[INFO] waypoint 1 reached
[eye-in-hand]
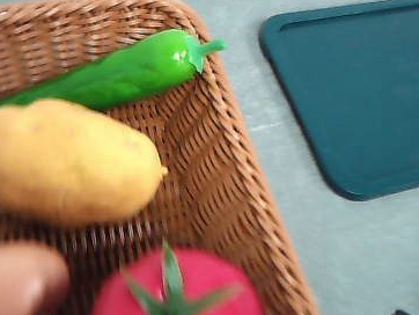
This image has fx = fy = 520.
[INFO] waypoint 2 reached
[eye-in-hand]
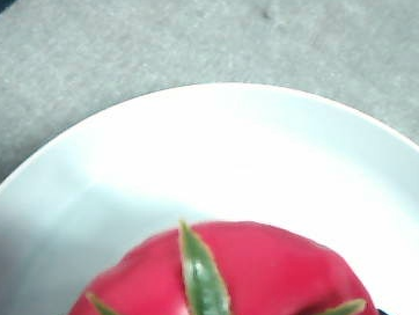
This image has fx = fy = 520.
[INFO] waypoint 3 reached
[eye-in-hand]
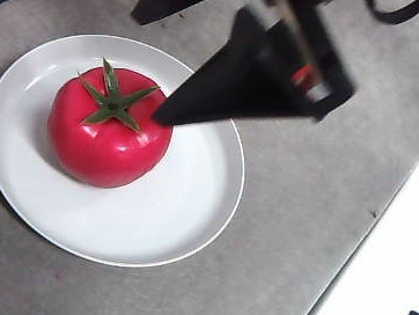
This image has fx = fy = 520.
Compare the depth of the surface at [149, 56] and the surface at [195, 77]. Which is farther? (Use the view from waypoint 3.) the surface at [149, 56]
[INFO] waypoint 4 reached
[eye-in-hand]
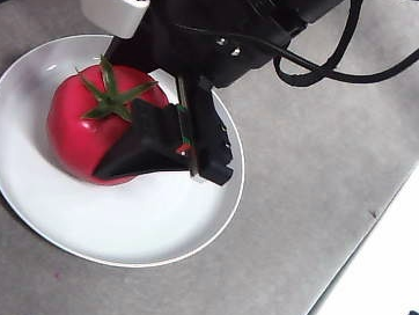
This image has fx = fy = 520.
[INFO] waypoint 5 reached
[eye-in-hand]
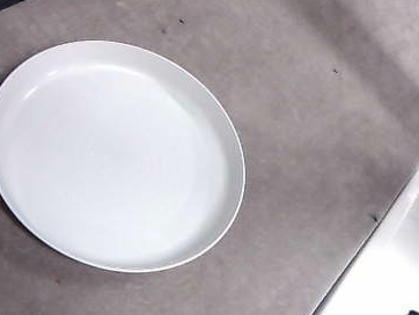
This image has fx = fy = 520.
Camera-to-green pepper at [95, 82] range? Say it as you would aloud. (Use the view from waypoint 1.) three hundred eleven millimetres
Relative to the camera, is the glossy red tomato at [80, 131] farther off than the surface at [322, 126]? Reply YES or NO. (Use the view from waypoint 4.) NO
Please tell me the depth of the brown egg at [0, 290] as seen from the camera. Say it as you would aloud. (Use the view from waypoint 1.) two hundred forty-five millimetres
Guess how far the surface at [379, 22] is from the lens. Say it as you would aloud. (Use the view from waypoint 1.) four hundred forty-four millimetres
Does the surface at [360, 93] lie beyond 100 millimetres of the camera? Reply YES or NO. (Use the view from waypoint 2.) YES
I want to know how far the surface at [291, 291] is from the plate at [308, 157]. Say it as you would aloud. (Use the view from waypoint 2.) eighty-nine millimetres
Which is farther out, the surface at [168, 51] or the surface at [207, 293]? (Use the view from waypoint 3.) the surface at [168, 51]
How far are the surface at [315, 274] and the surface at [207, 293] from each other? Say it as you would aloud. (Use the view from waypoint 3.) ninety-seven millimetres
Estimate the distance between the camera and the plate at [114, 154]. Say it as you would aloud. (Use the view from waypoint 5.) three hundred ninety-four millimetres
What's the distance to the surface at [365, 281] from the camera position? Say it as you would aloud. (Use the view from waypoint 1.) three hundred twenty-three millimetres
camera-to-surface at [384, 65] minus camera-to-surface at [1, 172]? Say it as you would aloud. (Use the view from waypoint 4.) two hundred thirty-seven millimetres
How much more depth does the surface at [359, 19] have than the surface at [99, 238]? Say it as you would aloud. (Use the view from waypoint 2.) sixty-one millimetres
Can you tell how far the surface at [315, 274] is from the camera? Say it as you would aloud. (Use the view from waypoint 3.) four hundred fourteen millimetres
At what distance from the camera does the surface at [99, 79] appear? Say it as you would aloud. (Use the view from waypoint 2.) two hundred two millimetres
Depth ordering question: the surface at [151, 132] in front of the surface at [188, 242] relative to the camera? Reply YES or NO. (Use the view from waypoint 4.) YES
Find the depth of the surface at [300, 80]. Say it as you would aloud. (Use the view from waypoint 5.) five hundred twenty-two millimetres
